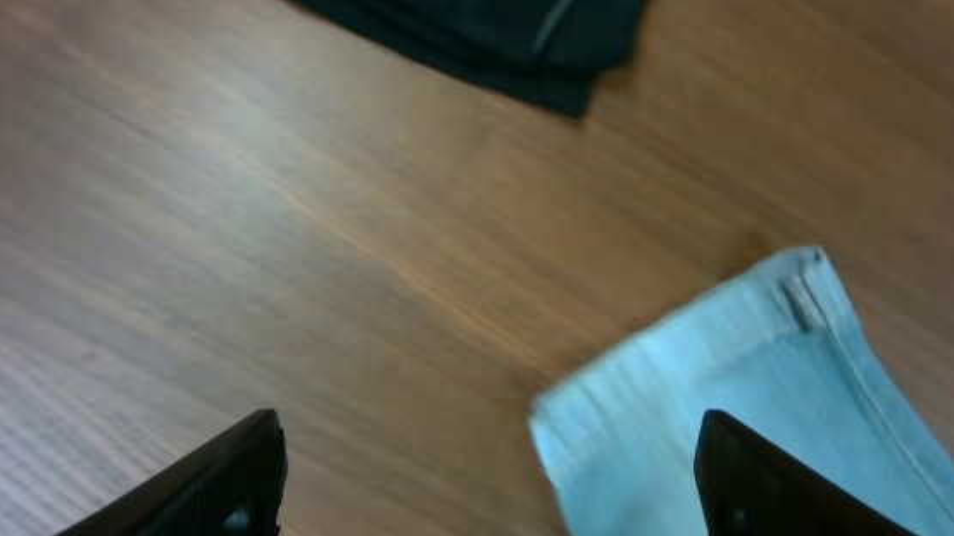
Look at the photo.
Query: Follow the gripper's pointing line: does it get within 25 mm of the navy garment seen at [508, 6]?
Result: No.
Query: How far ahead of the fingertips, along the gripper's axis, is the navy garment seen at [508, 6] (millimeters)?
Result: That'd be 240 mm.
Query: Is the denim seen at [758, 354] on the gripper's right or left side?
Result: It's right for the denim seen at [758, 354].
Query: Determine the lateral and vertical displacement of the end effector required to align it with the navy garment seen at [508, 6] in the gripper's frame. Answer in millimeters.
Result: Move 6 mm right and 54 mm up.
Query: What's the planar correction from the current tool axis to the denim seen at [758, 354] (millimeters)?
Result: Go 147 mm right and 122 mm down.
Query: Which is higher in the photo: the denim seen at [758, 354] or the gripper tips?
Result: In the photo, the denim seen at [758, 354] appears higher than the gripper tips.
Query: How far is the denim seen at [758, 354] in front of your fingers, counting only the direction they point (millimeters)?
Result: The denim seen at [758, 354]: 182 mm.
